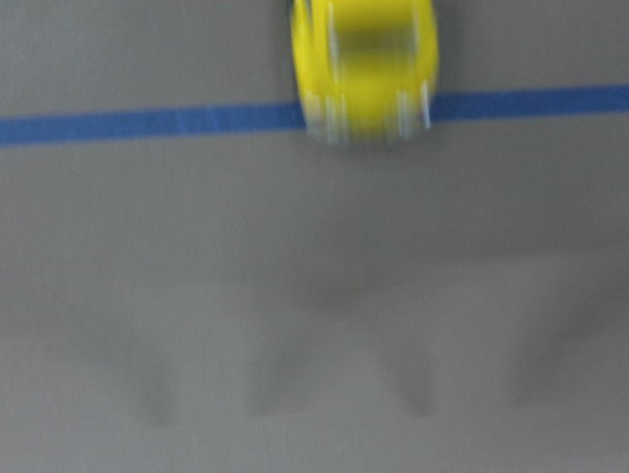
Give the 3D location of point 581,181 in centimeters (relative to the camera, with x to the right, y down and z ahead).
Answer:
(10.2, -2.1, 18.0)

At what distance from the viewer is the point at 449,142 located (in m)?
0.178

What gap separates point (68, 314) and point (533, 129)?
0.187 meters

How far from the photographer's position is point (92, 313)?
0.570ft

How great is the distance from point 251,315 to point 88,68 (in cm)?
10.8

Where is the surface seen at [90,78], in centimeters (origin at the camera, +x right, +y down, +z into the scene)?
(-8.1, -5.7, 17.2)

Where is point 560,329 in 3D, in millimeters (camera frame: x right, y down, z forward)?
(95, 36, 182)

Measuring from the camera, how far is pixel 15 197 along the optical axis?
17.2cm

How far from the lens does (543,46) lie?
6.99 inches

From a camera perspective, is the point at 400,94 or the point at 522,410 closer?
the point at 400,94

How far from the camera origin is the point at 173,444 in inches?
6.92

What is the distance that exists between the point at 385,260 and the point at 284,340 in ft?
0.159

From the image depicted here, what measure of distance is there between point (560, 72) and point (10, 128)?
0.205 metres

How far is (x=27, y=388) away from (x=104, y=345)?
0.032 metres

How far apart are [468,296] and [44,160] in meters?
0.165

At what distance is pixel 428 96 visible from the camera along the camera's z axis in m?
0.167

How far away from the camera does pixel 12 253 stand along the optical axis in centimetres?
17.2

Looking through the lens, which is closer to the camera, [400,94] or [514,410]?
[400,94]

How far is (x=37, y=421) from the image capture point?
0.569 feet

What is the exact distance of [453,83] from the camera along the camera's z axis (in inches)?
6.97
